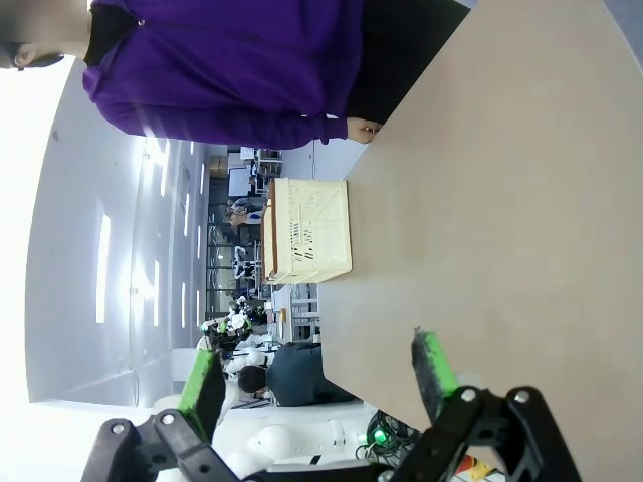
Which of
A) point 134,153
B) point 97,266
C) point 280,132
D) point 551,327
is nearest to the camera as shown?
point 551,327

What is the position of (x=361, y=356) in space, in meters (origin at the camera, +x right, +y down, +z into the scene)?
(0.100, 0.271, 0.865)

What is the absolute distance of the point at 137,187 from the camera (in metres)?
4.029

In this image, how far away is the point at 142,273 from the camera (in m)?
4.318

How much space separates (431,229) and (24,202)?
243.2 cm

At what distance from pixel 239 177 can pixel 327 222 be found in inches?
185.22

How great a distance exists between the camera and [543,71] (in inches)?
11.79

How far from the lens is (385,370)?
28.59 inches

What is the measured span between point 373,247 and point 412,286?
0.199 meters

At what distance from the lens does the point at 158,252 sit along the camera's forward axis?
4.828 m

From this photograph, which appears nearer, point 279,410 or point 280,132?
point 280,132

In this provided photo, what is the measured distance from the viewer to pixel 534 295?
13.22 inches

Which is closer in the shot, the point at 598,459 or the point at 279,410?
the point at 598,459

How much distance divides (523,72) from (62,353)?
10.420ft

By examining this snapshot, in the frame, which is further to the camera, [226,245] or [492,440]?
[226,245]

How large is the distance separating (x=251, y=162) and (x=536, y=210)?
5385mm

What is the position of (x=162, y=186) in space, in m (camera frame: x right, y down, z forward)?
(-2.292, -0.889, 4.813)

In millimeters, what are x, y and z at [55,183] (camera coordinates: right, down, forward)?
(-1963, -478, 2125)

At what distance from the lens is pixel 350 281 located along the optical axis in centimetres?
95.7

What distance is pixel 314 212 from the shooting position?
935 mm

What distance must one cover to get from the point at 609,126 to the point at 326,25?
21.19 inches

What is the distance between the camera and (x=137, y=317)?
13.575 ft

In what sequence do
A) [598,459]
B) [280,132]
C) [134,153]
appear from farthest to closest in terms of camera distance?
[134,153], [280,132], [598,459]
